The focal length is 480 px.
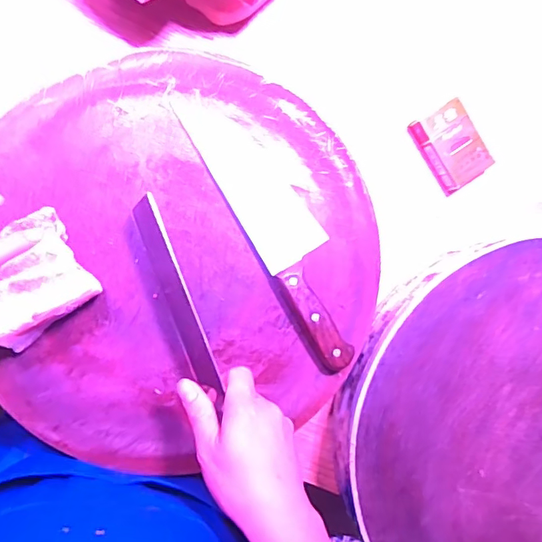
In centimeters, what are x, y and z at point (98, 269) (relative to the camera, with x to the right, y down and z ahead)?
(-16.2, -0.2, 45.4)

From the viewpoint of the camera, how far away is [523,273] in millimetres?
476

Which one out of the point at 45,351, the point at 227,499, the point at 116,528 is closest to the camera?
the point at 116,528

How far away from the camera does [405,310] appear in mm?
462

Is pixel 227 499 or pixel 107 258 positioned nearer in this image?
pixel 227 499

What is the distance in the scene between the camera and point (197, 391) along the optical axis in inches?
15.64

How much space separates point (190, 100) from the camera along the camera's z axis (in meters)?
0.463

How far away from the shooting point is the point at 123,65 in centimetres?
45.1

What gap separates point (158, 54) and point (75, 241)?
7.57 inches

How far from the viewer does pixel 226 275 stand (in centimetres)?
47.2

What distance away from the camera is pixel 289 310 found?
0.480 m

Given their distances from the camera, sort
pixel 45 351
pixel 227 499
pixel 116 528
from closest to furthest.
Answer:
pixel 116 528 < pixel 227 499 < pixel 45 351

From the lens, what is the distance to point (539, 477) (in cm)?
49.5

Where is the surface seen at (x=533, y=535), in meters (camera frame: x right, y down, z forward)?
(0.260, 0.262, 0.480)

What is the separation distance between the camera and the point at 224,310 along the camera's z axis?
0.472 metres

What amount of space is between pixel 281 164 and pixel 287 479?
0.943ft

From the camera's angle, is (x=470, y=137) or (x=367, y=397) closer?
(x=367, y=397)

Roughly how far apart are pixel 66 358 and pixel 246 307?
0.173 m

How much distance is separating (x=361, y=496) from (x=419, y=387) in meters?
0.113

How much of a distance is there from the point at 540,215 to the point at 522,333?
6.54 inches

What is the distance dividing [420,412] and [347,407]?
0.069m

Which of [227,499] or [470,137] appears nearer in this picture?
[227,499]

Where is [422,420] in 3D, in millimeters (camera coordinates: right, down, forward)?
(142, 140, 455)
